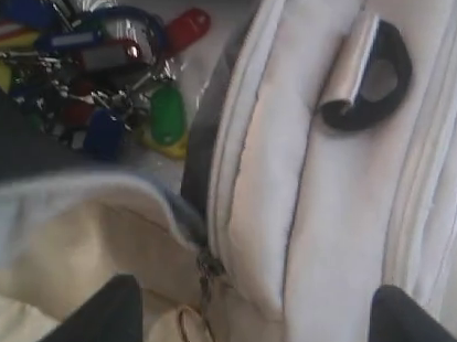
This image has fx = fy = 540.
In image terms, is the key tags located at <89, 68> left of the end effector? Write 1 for yes and 0 for no.
1
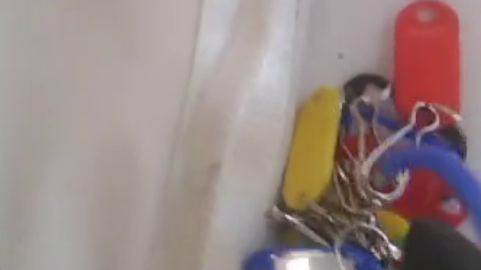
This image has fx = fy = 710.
In image terms, is the key tags located at <364, 190> left of the end effector? Write 1 for yes and 0 for no.
0
